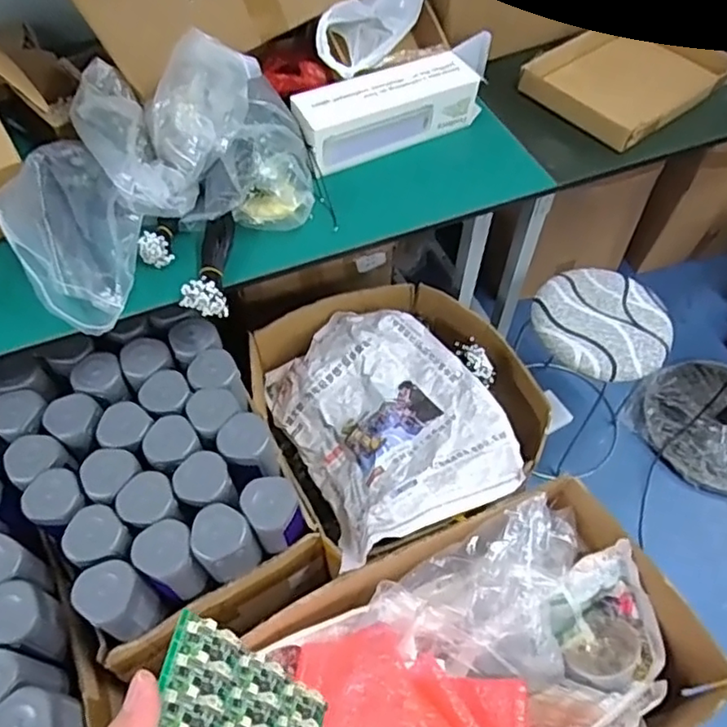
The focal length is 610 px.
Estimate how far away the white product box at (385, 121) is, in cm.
112.1
